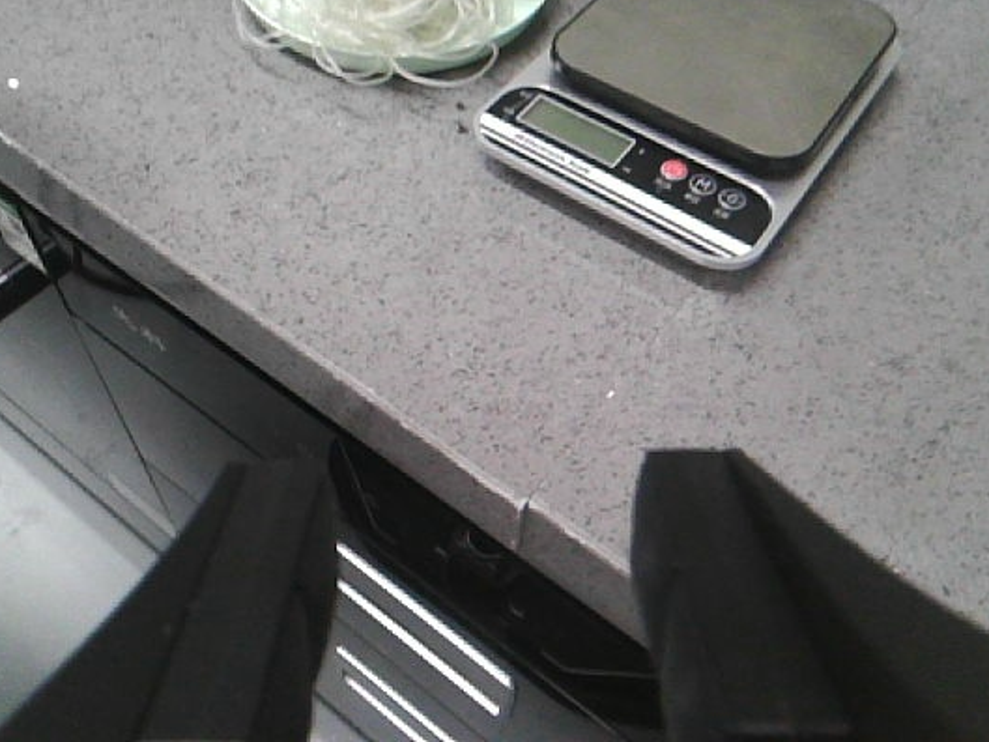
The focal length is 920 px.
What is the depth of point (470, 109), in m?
0.476
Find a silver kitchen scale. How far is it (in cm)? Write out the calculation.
Position in the image: (687, 107)
Endpoints: (568, 21), (830, 158)
Span in pixels = √((830 − 568)² + (158 − 21)²) = 296 px
Real span ≈ 14.3 cm
Depth = focal length × real span / span in pixels = 920 × 14.3 / 296 = 44.4 cm
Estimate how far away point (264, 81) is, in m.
0.484
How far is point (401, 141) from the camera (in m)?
0.458
